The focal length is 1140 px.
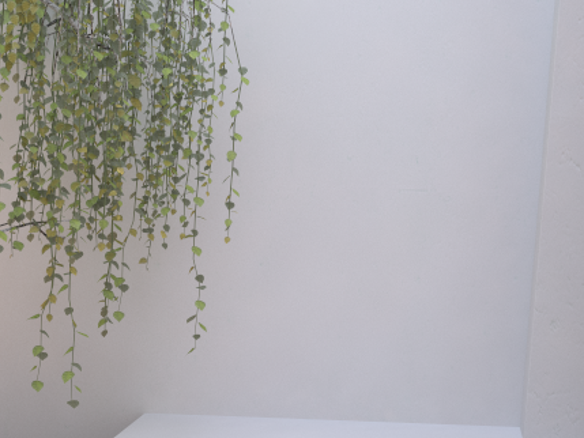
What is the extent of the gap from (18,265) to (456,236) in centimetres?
132

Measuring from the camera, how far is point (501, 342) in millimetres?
3608

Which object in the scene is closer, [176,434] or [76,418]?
[176,434]

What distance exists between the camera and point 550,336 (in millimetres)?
3401

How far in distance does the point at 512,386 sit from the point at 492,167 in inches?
27.8

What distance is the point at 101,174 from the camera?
375cm

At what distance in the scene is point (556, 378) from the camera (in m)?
3.40

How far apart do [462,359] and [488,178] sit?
58cm

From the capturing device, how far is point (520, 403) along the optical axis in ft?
11.8

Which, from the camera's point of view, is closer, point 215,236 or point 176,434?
point 176,434

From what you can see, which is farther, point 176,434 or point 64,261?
point 64,261

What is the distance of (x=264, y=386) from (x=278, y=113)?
85cm

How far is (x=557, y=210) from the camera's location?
11.1 ft

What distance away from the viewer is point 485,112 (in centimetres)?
359

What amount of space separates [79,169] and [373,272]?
1112 mm

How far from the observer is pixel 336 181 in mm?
3657

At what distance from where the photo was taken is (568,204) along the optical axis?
3.38 meters

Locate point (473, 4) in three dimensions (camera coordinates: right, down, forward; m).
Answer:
(0.54, -0.67, 3.58)

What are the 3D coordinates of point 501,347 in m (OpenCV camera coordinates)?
(0.66, 0.41, 3.61)

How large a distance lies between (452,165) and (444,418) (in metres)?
0.81

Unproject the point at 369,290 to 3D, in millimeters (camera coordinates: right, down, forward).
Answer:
(245, 224, 3657)
